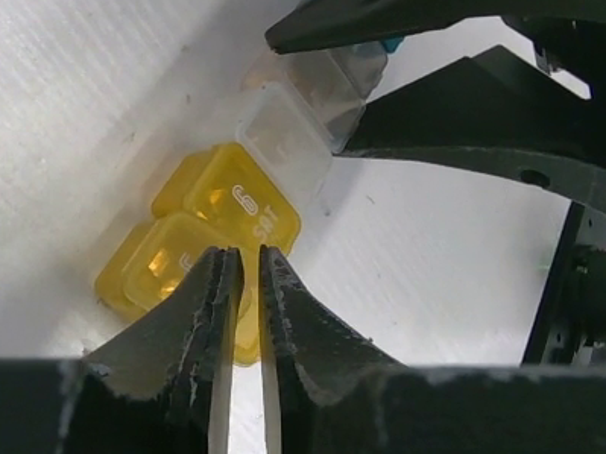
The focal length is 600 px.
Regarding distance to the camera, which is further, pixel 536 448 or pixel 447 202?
pixel 447 202

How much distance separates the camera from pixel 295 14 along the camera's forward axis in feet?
0.649

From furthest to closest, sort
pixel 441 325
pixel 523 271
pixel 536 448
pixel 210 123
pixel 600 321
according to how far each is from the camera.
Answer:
pixel 600 321 > pixel 523 271 > pixel 441 325 > pixel 210 123 > pixel 536 448

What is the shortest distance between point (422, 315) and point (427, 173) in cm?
6.8

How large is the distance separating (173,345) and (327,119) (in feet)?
0.462

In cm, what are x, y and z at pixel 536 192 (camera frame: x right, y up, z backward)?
(14.9, 2.3, -39.5)

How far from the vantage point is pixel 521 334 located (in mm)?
371

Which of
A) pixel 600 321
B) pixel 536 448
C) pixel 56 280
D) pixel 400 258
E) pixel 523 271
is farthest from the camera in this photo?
pixel 600 321

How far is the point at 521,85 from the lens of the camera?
196 millimetres

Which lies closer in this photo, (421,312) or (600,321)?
(421,312)

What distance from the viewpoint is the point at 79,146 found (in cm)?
16.3

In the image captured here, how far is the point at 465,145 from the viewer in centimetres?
19.3

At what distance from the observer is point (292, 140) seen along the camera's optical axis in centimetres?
19.9

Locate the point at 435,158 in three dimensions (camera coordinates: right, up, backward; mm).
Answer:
(44, 23, -205)

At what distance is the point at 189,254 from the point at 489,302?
0.223m

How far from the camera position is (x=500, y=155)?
188 millimetres

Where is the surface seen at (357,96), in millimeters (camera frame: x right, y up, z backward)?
(20, 49, -222)

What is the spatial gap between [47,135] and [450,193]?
0.701 feet

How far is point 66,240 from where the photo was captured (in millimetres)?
160

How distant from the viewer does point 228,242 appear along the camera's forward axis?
0.175 metres

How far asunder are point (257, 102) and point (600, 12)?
0.098 m

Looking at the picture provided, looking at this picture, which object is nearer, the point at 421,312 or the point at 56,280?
the point at 56,280

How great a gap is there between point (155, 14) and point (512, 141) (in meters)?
0.117
